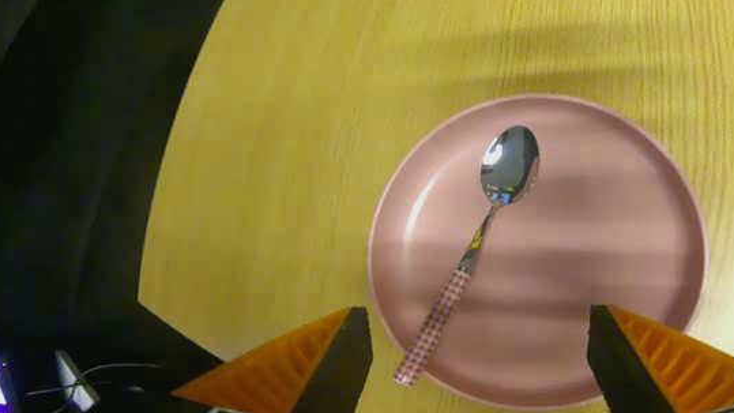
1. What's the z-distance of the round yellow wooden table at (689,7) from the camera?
Approximately 20.8 cm.
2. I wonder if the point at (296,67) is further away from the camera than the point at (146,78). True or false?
False.
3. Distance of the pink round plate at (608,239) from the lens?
Approximately 22.0 cm.
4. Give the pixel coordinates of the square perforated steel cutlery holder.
Not in view.
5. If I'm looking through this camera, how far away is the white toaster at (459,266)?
No white toaster in this image.
